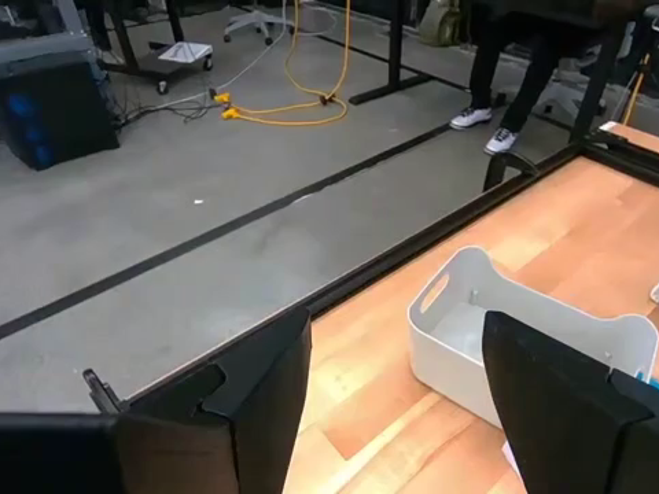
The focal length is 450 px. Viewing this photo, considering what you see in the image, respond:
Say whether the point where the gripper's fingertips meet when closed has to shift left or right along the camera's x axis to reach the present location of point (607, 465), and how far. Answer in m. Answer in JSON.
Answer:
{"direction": "right", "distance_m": 0.023}

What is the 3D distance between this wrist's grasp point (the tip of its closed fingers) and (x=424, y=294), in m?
0.331

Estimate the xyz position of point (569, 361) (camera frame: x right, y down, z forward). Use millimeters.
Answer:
(42, 20, 74)

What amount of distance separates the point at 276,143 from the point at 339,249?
1.057 metres

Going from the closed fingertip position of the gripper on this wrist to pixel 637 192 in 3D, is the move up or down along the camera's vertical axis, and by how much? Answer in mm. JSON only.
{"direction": "up", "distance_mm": 106}

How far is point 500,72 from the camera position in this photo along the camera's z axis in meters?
3.170

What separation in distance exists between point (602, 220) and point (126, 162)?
2515 mm

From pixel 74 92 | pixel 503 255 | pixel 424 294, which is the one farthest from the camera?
pixel 74 92

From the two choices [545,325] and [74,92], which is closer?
[545,325]

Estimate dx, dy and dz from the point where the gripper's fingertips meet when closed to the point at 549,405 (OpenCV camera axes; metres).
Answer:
(0.022, 0.007, -0.035)

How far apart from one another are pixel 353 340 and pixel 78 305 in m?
1.590

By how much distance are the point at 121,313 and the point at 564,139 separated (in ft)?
8.318

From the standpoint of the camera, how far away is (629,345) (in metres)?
0.395

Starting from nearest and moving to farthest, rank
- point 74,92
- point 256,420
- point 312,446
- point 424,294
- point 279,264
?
point 256,420
point 312,446
point 424,294
point 279,264
point 74,92

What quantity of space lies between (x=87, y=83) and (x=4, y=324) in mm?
1414

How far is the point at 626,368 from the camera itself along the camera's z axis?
0.396 meters

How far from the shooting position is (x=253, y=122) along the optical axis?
9.585 feet

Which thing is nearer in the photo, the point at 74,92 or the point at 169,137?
the point at 74,92

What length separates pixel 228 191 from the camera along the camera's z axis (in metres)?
2.305

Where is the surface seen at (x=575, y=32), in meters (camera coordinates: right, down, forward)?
(1.221, -1.065, 2.130)

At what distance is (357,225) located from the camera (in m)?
2.064

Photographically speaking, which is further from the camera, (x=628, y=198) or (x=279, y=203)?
(x=279, y=203)

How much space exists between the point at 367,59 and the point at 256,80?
985 mm

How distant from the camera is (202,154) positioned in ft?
8.585

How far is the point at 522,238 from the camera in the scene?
23.57 inches

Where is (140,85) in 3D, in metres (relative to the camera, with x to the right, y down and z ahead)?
(-1.409, -1.207, 3.401)

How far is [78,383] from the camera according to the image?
1.460 m
